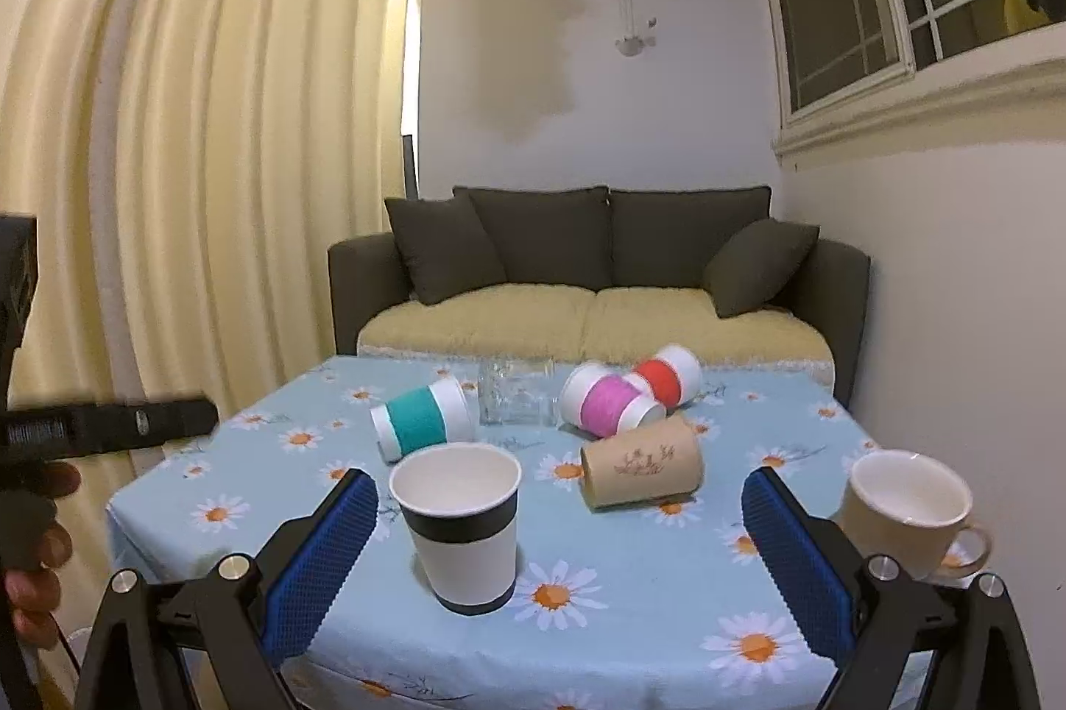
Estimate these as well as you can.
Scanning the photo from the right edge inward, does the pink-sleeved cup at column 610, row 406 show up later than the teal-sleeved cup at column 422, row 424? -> no
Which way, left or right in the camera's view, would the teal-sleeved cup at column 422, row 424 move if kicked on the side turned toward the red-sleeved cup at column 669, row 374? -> left
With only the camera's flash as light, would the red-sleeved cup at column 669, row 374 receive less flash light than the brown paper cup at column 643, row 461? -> yes
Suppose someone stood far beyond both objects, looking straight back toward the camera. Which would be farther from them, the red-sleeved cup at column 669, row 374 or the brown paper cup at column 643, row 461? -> the brown paper cup
